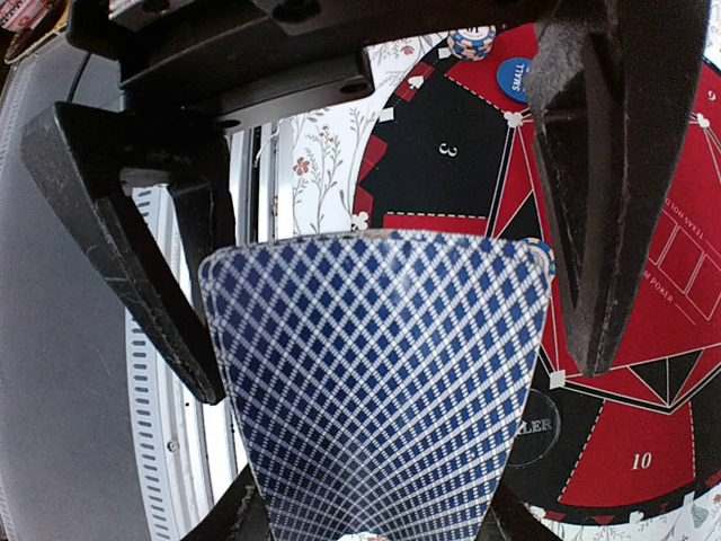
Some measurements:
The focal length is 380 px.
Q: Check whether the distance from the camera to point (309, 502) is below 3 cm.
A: no
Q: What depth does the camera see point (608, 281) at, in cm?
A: approx. 5.8 cm
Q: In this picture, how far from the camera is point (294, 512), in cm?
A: approx. 6.7 cm
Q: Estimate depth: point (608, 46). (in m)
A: approx. 0.043 m
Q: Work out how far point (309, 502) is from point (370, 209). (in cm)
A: approx. 24.0 cm
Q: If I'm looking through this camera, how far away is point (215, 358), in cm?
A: approx. 8.8 cm
